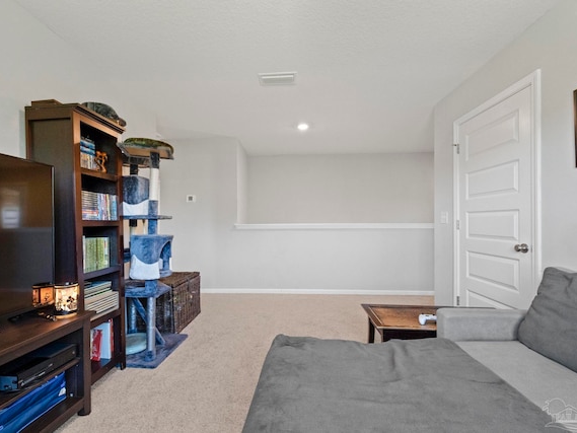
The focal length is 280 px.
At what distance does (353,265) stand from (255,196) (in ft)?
7.08

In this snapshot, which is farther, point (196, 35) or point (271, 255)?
point (271, 255)

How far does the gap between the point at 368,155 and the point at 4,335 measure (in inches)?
198

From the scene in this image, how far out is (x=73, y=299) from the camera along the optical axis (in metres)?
1.49

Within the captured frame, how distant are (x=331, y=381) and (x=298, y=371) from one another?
13 cm

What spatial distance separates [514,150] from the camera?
80.2 inches

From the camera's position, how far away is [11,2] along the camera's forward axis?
1.53 metres

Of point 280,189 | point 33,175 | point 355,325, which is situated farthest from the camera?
point 280,189

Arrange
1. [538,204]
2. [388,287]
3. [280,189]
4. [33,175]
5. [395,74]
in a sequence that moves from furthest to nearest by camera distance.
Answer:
[280,189]
[388,287]
[395,74]
[538,204]
[33,175]

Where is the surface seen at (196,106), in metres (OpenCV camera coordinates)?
(-1.01, -1.19, 3.02)

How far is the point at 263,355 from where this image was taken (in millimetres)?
2225

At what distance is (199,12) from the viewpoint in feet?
5.49

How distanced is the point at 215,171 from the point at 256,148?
89 cm

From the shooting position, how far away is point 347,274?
4.21m

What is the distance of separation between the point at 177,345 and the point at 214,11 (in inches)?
97.3

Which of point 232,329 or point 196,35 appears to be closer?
point 196,35

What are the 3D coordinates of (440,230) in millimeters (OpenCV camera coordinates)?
(1554, 146, 2985)

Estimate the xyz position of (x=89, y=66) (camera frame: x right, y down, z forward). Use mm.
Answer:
(-1571, -1183, 2152)

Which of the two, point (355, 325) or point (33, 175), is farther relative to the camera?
point (355, 325)

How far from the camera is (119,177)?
1.97 m

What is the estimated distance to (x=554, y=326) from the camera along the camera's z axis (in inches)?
50.6

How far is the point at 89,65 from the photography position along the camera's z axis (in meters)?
2.15

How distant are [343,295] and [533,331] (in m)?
2.81
